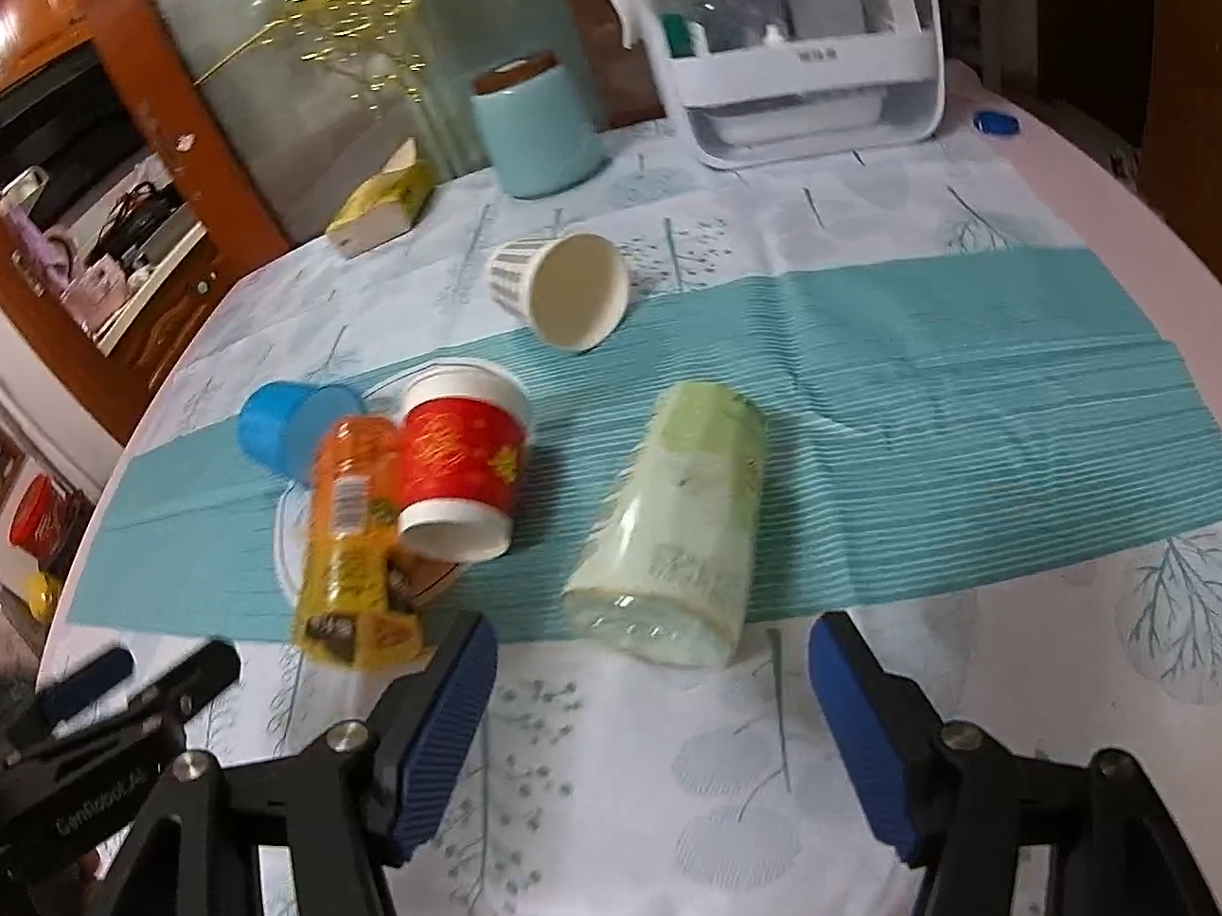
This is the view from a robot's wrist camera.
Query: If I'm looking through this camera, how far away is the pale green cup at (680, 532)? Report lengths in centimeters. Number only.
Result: 19.1
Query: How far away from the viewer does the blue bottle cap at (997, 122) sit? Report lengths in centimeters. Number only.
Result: 42.5
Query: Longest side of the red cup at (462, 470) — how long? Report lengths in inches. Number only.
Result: 4.0
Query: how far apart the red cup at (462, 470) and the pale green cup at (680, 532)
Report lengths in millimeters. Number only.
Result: 114
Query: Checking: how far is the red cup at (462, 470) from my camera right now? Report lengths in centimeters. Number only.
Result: 25.1
